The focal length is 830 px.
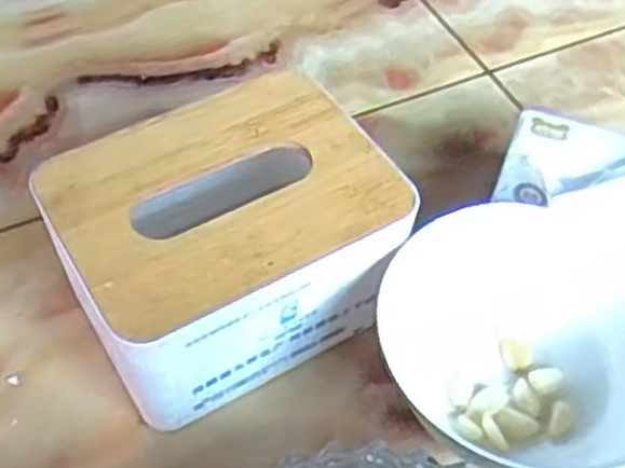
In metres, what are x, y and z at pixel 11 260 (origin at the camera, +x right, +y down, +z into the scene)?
(-0.174, 0.015, 0.474)

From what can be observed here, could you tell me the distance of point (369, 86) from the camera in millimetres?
576

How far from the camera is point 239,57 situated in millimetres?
592

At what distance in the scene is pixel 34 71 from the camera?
57.4cm

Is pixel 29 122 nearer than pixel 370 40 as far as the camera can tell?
Yes

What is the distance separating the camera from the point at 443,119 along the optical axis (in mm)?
558

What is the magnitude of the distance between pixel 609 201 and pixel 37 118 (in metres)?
0.362

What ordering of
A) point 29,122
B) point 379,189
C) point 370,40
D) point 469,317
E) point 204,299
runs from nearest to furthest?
point 204,299 < point 379,189 < point 469,317 < point 29,122 < point 370,40

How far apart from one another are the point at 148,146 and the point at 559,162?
0.213m

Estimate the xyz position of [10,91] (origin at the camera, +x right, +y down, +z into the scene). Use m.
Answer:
(-0.207, -0.098, 0.561)

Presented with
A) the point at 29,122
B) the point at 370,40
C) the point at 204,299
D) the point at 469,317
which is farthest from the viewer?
the point at 370,40

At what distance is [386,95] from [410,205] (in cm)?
20.0

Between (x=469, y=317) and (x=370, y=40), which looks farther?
(x=370, y=40)

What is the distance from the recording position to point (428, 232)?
0.433 m

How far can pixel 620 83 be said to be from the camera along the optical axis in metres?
0.587

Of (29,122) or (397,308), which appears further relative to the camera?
(29,122)

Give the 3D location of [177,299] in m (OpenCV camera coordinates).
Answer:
(-0.058, 0.028, 0.353)

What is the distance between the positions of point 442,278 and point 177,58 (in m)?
0.272

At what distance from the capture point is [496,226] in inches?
17.04

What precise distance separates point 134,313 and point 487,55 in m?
0.373

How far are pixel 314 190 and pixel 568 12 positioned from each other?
1.147ft

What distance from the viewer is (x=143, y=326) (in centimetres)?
34.3

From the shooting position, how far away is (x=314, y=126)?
0.420 m
